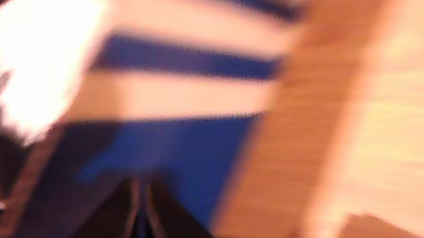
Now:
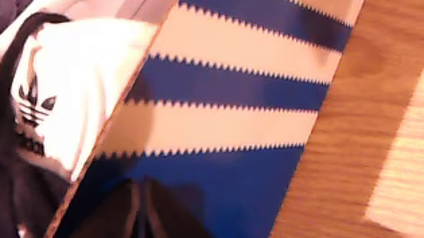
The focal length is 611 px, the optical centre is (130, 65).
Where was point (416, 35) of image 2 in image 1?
[370, 8]
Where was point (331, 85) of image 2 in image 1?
[294, 56]
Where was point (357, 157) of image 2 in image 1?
[318, 123]
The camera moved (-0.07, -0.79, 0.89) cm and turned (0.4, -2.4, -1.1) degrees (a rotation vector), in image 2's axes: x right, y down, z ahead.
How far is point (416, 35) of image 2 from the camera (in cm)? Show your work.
In image 1: (370, 8)
Lens distortion: small
With the camera's turn undone = (370, 8) rotated by (-0.4, 2.4, 1.1) degrees = (401, 16)
Parallax in y = 16 - 35 = -19 px
Pixels from centre = 16 - 65 = -49 px
Depth = (focal length * move down - pixels from centre * move ahead) / parallax = (611 * (-0.79) - (-49) * 0.89) / (-19) = (-482.69 - (-43.61)) / (-19) = -439.08 / (-19) = 23.1 cm
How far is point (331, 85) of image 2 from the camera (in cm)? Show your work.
In image 1: (294, 56)
Lens distortion: small
With the camera's turn undone = (294, 56) rotated by (-0.4, 2.4, 1.1) degrees = (322, 64)
Parallax in y = 64 - 85 = -21 px
Pixels from centre = 64 - 65 = -1 px
Depth = (focal length * move down - pixels from centre * move ahead) / parallax = (611 * (-0.79) - (-1) * 0.89) / (-21) = (-482.69 - (-0.89)) / (-21) = -481.8 / (-21) = 22.9 cm
